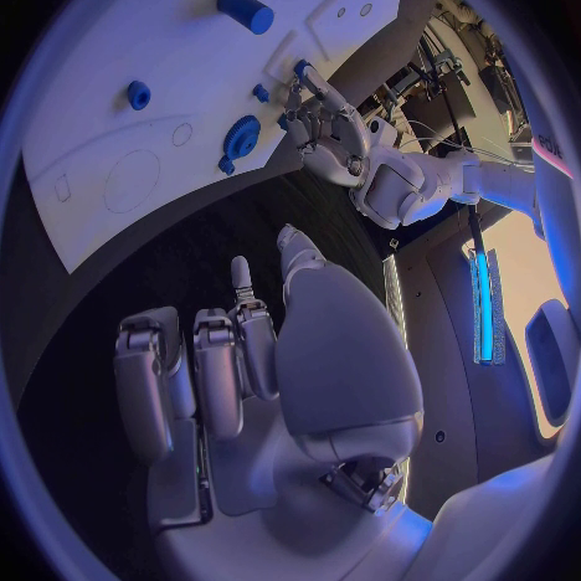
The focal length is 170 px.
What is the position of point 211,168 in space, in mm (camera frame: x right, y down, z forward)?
(-119, -149, 211)

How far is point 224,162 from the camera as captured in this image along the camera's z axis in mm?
213

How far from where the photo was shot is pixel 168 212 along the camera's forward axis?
211mm

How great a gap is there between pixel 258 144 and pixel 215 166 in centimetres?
9.9

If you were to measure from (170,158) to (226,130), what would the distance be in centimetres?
8.1

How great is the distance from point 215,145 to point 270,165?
27.1cm

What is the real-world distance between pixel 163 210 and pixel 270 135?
21.8 centimetres

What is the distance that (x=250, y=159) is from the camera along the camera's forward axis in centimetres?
28.7

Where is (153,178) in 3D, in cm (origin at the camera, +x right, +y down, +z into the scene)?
(-14.8, -9.9, 12.8)

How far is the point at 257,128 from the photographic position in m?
0.198

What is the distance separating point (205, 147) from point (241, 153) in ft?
0.188

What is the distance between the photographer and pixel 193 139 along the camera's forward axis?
13.9cm

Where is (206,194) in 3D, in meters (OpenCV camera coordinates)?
(-0.158, -0.146, 0.272)

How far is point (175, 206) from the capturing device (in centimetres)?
21.9

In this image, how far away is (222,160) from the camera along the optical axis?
212 millimetres

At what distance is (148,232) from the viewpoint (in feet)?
0.640

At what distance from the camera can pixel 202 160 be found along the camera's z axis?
0.596 ft

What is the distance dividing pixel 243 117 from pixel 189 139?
0.082 meters
